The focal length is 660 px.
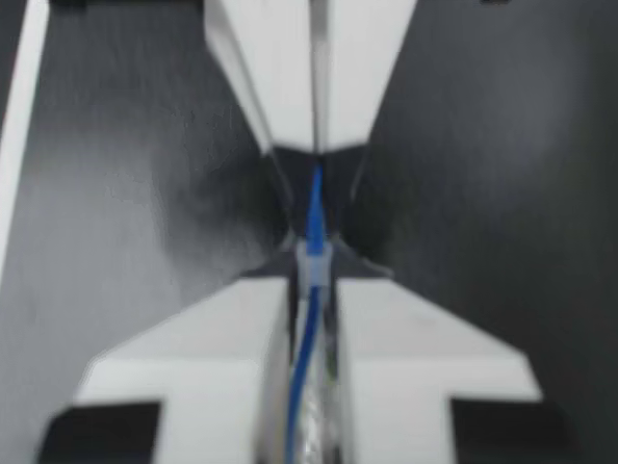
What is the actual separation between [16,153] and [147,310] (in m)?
0.097

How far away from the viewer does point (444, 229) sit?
31.3 centimetres

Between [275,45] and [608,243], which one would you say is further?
[608,243]

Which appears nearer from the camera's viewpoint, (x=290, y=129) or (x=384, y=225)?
(x=290, y=129)

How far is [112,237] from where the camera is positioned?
29.8 cm

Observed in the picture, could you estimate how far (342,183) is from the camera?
0.556 feet

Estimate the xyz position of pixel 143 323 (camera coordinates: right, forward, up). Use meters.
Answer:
(-0.073, 0.289, -0.040)

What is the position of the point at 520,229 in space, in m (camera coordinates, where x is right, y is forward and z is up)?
(0.101, 0.316, 0.001)

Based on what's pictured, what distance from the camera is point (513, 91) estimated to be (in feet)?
1.104

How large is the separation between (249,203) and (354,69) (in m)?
0.158

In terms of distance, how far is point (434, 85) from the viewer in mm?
334

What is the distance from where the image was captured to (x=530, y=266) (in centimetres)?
31.1

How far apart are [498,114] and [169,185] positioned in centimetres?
16.5

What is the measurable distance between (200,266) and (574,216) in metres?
0.180

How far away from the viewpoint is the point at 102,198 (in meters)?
0.303

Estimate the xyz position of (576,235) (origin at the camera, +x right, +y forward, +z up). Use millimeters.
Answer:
(128, 318, -2)

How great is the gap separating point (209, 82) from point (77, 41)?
0.068 meters

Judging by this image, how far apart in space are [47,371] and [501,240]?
0.698ft

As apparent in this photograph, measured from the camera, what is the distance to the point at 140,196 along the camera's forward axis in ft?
1.000

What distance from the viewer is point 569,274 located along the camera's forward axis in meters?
0.312
